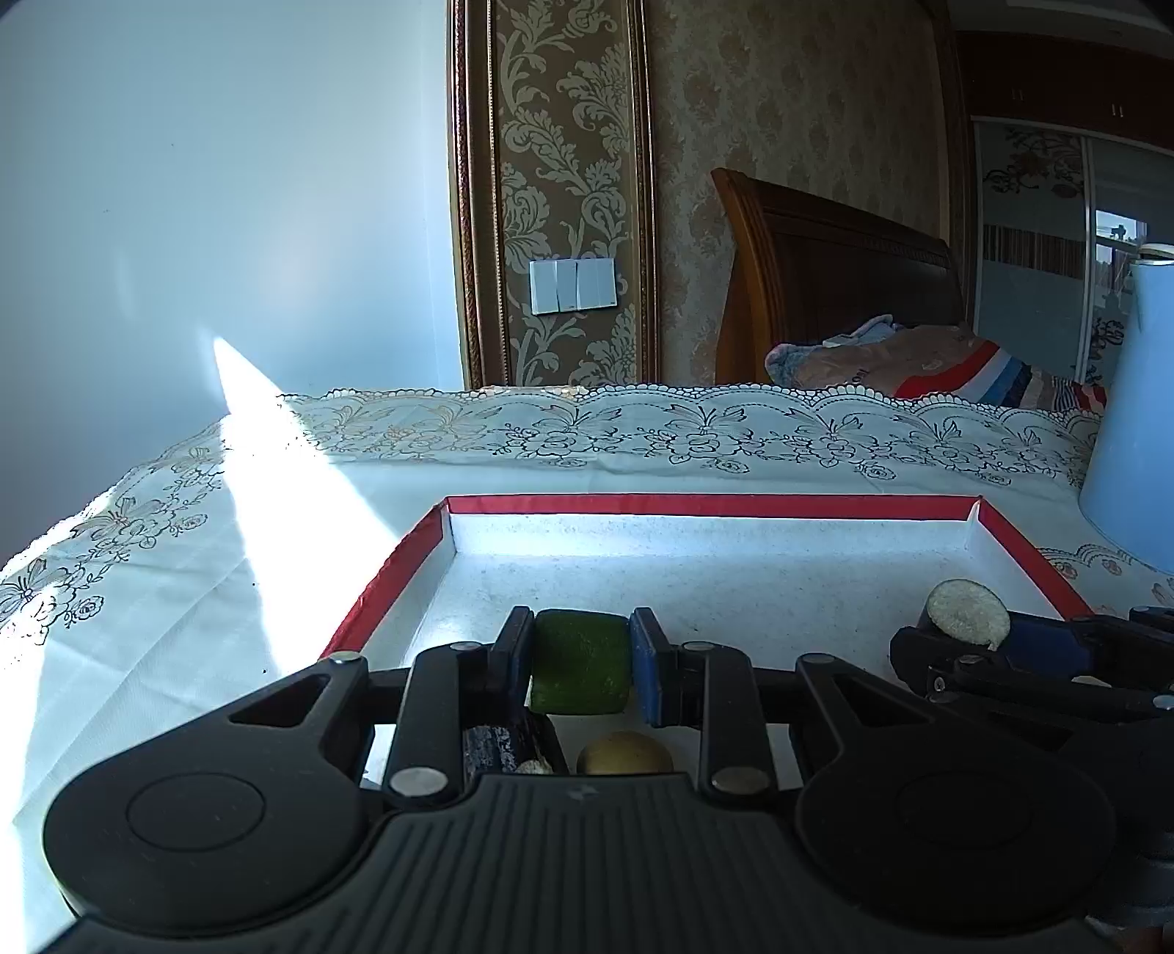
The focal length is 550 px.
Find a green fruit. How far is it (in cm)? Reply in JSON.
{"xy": [581, 662], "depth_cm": 13.8}
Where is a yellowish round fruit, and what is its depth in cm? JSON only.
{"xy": [623, 754], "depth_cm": 14.7}
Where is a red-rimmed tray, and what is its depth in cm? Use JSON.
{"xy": [703, 505], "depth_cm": 28.0}
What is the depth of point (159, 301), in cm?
57.1
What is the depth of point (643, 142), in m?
0.867
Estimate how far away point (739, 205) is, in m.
1.037
